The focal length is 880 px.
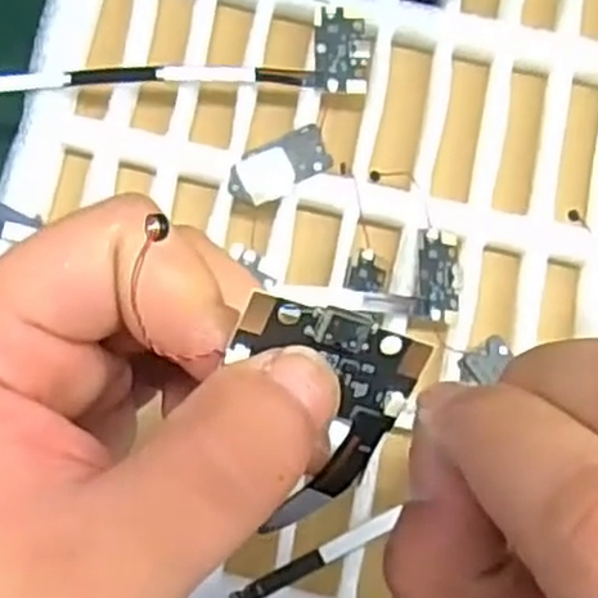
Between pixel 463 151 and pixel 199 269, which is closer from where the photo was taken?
pixel 199 269

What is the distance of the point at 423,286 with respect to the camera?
0.338 meters

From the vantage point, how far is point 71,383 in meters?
0.165

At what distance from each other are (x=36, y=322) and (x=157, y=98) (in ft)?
0.742

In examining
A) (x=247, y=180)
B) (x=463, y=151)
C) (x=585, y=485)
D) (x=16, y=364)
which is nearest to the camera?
(x=585, y=485)

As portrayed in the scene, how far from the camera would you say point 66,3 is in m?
0.346

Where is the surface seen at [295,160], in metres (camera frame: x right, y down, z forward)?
(-0.002, -0.054, 0.338)

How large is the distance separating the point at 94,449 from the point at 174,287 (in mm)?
33

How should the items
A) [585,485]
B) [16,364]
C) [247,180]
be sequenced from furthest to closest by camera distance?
[247,180] > [16,364] > [585,485]

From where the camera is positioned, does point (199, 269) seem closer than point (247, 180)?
Yes

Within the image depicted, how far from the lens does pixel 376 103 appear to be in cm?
35.6

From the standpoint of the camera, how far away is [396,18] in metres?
0.358

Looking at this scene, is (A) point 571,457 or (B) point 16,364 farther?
(B) point 16,364

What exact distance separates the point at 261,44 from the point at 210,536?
25.8cm

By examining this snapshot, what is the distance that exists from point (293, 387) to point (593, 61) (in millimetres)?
272

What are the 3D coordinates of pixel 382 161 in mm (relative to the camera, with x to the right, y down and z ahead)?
(35, -58, 368)

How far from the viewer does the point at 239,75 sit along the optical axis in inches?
13.54

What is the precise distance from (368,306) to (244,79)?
10.3 centimetres

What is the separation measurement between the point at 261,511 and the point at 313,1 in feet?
0.855

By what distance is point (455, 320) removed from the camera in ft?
1.125

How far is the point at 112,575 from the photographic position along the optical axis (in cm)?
14.0

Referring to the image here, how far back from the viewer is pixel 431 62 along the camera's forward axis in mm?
366

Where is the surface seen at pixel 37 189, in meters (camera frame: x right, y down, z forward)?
(-0.103, -0.043, 0.340)
